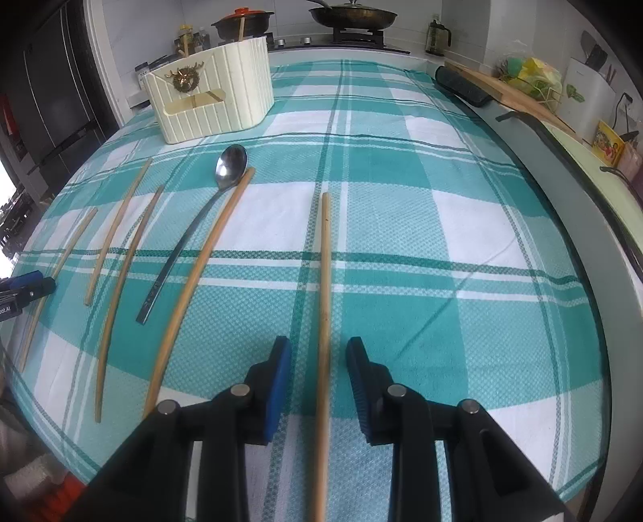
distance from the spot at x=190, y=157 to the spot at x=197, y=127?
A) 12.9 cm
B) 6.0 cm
B) 6.0 cm
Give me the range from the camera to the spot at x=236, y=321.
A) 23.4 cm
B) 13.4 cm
B) 13.4 cm
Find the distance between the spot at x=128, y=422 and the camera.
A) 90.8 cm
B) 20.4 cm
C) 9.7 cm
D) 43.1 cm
C) 9.7 cm
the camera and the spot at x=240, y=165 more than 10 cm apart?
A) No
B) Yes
B) Yes
